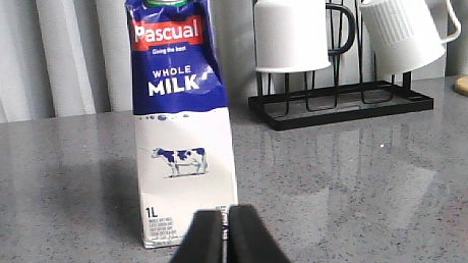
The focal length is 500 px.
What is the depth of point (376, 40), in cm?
64.3
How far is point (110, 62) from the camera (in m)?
0.75
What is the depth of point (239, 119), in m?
0.69
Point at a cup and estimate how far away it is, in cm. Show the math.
Position in the image: (405, 41)
Edge pixels: (370, 36), (455, 14)
Apparent span = sqrt((455 - 370)**2 + (36 - 14)**2) = 88 px
Real span ~ 10.7 cm
Distance from the camera = focal length * real span / apparent span = 500 * 10.7 / 88 = 60.8 cm
